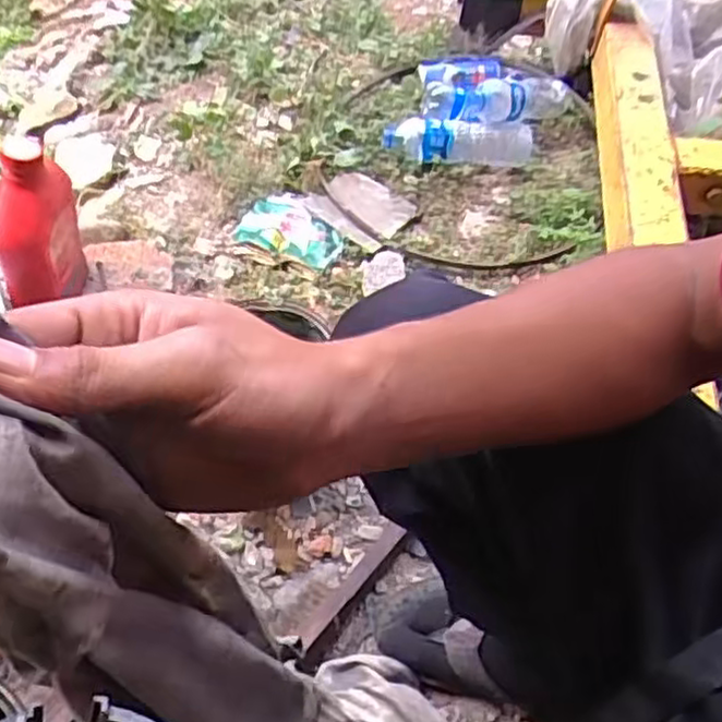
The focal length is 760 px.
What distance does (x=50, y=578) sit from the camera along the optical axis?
220 millimetres

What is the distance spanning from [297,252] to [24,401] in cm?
83.8

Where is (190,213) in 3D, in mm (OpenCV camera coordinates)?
(-246, -213, 1096)

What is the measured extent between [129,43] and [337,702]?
1223 millimetres

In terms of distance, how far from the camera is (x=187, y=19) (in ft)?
4.626

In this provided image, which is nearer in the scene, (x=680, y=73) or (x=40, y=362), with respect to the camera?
(x=40, y=362)

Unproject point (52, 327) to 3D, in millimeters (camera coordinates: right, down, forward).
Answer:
(-94, -10, 233)

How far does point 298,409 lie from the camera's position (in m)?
0.243

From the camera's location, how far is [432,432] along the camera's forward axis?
300mm

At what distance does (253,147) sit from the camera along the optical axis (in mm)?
1182

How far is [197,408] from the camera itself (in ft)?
0.736

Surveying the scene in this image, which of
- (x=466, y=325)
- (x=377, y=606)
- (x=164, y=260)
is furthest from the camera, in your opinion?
(x=164, y=260)

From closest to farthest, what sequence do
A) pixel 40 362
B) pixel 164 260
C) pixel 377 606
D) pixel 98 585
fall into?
1. pixel 40 362
2. pixel 98 585
3. pixel 377 606
4. pixel 164 260

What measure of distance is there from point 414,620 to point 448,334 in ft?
1.666

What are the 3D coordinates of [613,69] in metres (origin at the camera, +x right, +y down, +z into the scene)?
(0.337, -0.390, 1.016)

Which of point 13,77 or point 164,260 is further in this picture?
point 13,77

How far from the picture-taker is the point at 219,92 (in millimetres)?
1263

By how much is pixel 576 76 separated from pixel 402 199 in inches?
13.98

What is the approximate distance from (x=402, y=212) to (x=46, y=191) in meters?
0.481

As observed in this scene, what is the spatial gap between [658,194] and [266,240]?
505mm

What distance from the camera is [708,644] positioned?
0.421 m

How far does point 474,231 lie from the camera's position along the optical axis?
107.8 centimetres

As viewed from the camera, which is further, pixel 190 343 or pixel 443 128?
pixel 443 128
